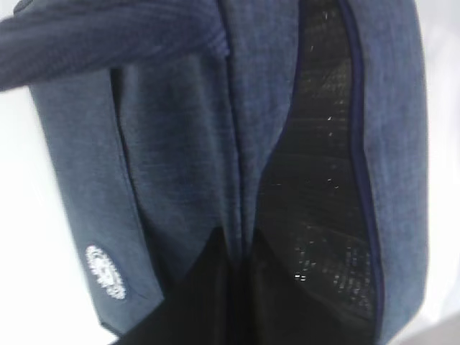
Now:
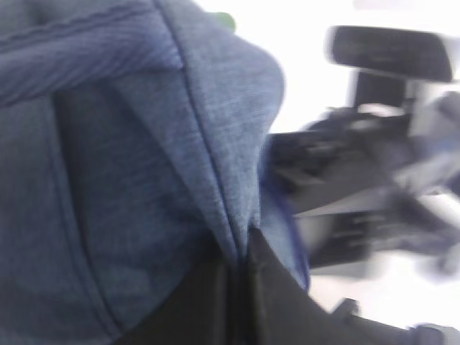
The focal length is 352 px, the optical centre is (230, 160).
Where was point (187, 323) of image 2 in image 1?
on the gripper
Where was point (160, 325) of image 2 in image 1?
on the gripper
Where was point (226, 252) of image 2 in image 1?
on the gripper
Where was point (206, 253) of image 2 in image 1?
on the gripper
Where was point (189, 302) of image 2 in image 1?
on the gripper
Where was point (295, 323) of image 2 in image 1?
on the gripper
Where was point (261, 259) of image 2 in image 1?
on the gripper
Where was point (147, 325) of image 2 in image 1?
on the gripper
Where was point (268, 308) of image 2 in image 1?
on the gripper
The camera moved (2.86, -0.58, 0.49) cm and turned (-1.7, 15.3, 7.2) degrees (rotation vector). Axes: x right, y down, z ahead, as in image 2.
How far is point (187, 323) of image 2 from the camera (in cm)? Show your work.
Match in image 1: it moves with the camera, so can't triangulate
Estimated depth ≈ 6.7 cm
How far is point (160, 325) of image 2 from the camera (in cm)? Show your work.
Match in image 1: it moves with the camera, so can't triangulate
Estimated depth ≈ 6.6 cm
